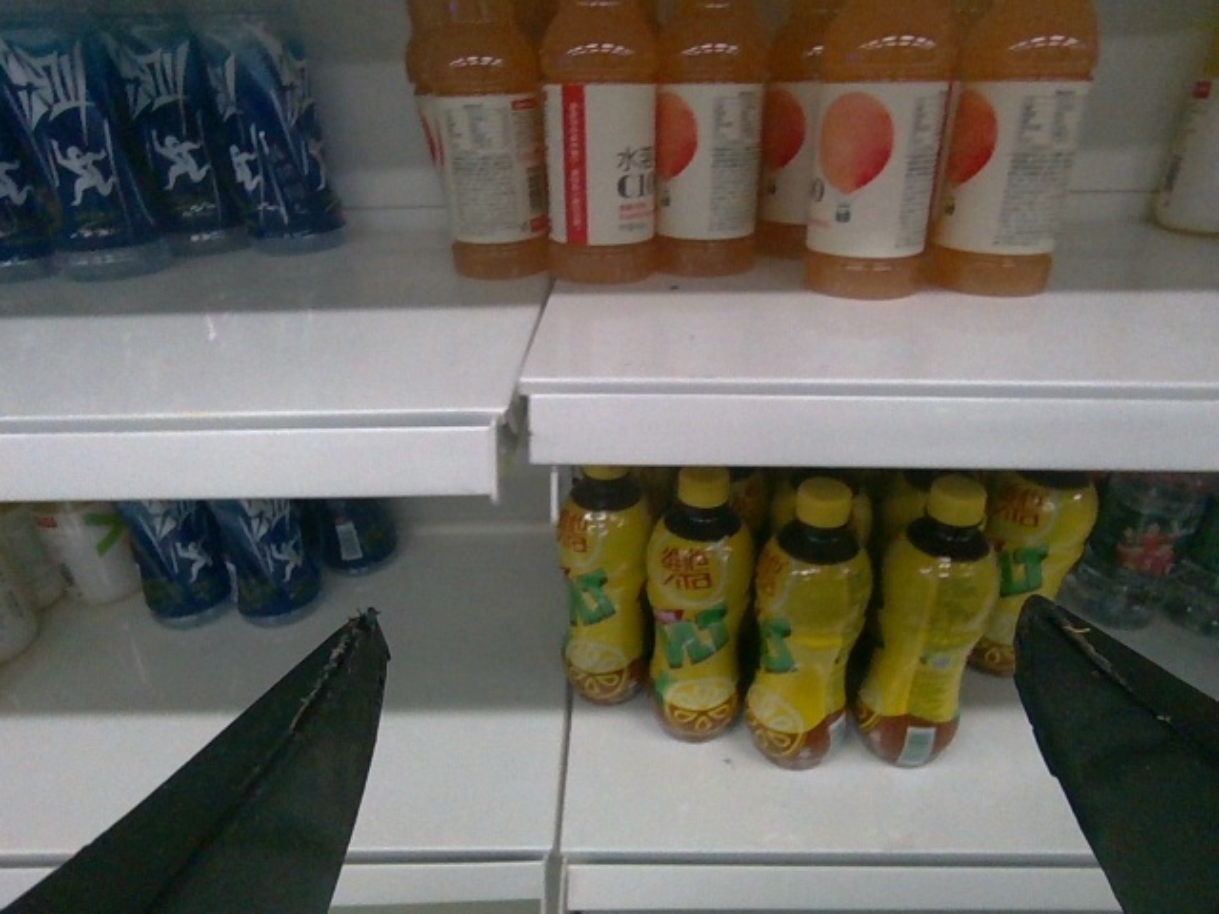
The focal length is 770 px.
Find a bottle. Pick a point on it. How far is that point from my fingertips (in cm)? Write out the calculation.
Where the fingertips would meet: pixel (692, 648), depth ≈ 10.0 cm
Bottle: pixel (1031, 52), depth ≈ 36.2 cm
Ahead = object depth − fingertip depth = 36.2 − 10.0 = 26.2 cm
Right of the fingertips ≈ 18.5 cm
Down from the fingertips ≈ -22.6 cm
Distance = √(ahead² + right² + down²) = √(26.2² + 18.5² + (-22.6)²) = 39.2 cm
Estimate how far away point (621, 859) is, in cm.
46.4
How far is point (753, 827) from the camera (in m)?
0.475
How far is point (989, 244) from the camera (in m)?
0.401
